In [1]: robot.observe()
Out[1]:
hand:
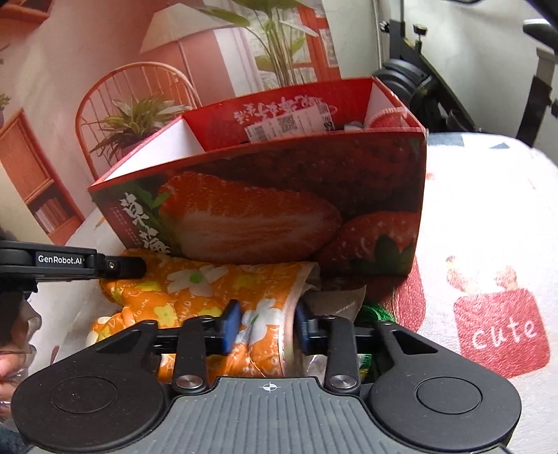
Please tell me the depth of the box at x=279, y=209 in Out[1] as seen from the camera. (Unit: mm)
Around 187 millimetres.
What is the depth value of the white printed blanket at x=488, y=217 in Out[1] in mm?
Around 216 millimetres.
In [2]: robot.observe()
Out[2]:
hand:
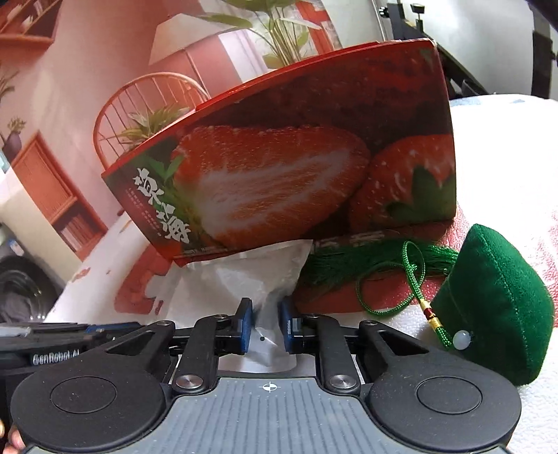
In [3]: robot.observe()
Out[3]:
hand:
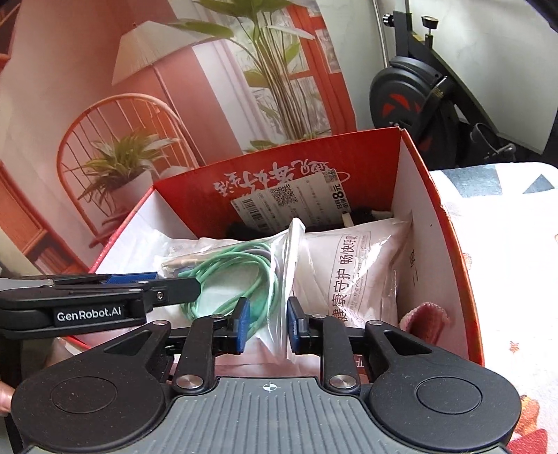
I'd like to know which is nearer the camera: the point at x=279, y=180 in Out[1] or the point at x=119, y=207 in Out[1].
The point at x=279, y=180 in Out[1].
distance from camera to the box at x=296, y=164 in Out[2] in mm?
Around 168 millimetres.
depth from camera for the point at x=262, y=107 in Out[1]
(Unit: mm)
Around 344 millimetres.
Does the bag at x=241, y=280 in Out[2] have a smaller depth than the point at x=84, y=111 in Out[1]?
Yes.
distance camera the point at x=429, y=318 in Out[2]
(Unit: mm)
Around 96 millimetres.
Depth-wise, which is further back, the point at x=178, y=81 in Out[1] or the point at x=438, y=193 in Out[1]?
The point at x=178, y=81 in Out[1].
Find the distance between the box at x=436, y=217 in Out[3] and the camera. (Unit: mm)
Around 126 millimetres.
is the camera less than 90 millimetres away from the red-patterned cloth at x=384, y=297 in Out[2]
No.
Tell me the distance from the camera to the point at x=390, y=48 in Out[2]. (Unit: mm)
Around 98 millimetres.
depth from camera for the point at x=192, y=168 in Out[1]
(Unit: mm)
Around 179 millimetres.
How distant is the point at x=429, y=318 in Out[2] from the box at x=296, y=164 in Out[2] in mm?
Around 124 millimetres.
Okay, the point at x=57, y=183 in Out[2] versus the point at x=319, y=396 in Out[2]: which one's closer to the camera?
The point at x=319, y=396 in Out[2].
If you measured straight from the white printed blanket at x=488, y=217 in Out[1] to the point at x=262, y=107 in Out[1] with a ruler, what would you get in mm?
Around 334 millimetres.
